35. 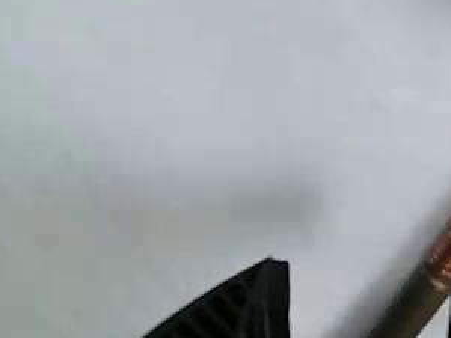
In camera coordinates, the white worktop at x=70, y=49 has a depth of 16.3 cm.
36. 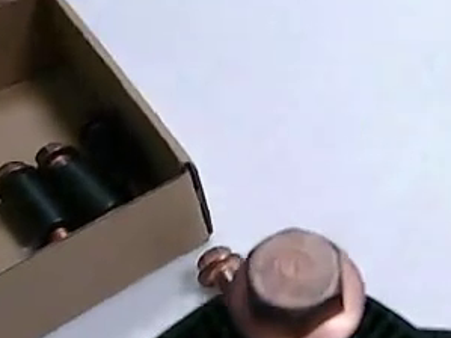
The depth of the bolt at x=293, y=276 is 10.9 cm.
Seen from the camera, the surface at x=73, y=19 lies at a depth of 33.9 cm.
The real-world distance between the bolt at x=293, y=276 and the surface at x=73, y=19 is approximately 25.9 cm.
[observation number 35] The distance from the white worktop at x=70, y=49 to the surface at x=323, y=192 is 6.7 cm.
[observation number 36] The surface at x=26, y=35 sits 37.2 cm from the camera.
